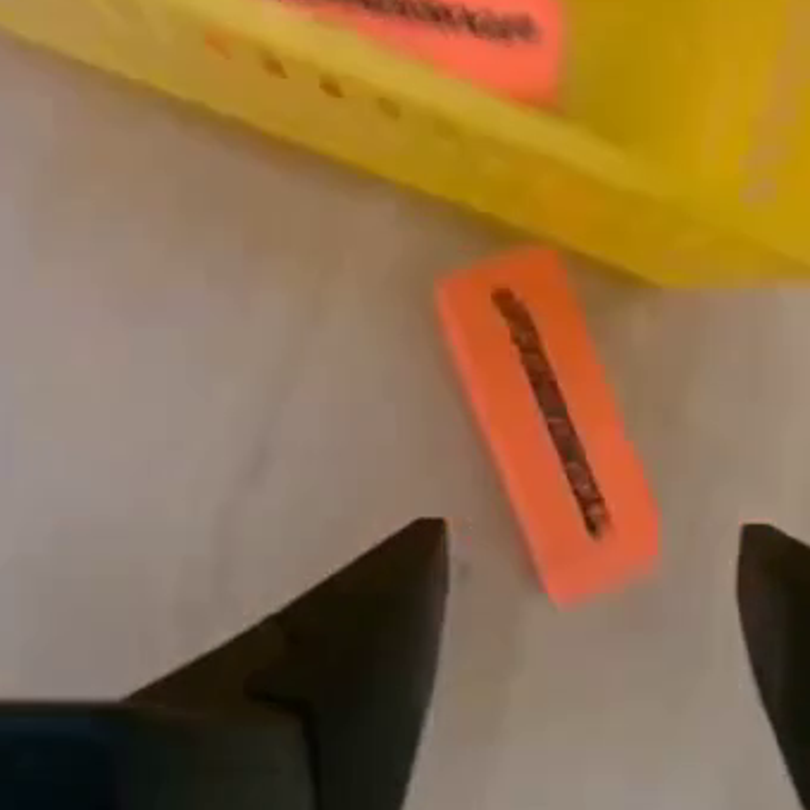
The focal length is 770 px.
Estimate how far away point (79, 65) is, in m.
0.12
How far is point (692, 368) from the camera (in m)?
0.15
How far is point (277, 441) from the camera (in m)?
0.13
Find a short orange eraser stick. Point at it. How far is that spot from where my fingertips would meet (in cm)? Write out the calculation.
Where the fingertips would meet: at (588, 555), depth ≈ 11.0 cm
Short orange eraser stick: at (513, 325), depth ≈ 13.2 cm
Ahead = object depth - fingertip depth = 13.2 - 11.0 = 2.2 cm
Right of the fingertips ≈ -1.1 cm
Down from the fingertips ≈ -3.5 cm
Straight-line distance = √(ahead² + right² + down²) = √(2.2² + (-1.1)² + (-3.5)²) = 4.3 cm
